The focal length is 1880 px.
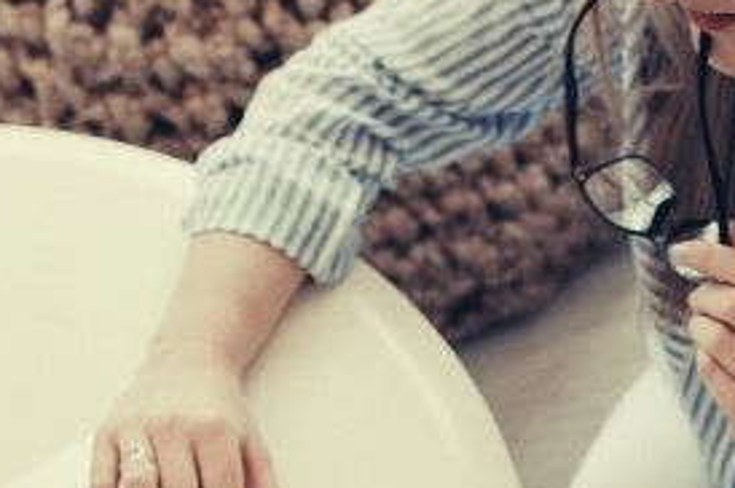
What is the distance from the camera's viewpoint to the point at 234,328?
2.91ft

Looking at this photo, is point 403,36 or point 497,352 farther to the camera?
point 497,352

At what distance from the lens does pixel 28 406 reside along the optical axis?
90 centimetres

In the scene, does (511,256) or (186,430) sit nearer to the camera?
(186,430)

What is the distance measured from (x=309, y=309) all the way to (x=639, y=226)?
168mm

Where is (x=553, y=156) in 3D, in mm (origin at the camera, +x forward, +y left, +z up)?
(1453, -145, 68)

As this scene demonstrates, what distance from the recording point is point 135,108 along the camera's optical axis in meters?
1.35

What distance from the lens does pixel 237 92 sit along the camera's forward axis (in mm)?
1338

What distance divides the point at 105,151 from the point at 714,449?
1.20 ft

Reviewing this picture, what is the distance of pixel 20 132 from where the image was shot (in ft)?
3.37

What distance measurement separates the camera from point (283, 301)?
921 mm

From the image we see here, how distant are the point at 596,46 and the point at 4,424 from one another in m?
0.34

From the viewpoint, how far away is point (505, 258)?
4.89ft

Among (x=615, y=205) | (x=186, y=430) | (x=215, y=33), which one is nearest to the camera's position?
(x=186, y=430)

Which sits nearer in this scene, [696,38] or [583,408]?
[696,38]

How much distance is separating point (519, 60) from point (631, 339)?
631 millimetres

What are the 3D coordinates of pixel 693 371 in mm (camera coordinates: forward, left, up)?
(1009, -177, -69)

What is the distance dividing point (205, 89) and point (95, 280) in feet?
1.36

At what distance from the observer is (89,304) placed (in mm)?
935

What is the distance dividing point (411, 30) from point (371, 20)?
3 cm

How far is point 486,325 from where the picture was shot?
1.56 metres

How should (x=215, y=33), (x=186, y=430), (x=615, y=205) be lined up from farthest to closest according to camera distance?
(x=215, y=33)
(x=615, y=205)
(x=186, y=430)

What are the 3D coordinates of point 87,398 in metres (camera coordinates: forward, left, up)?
(0.90, 0.13, -0.07)
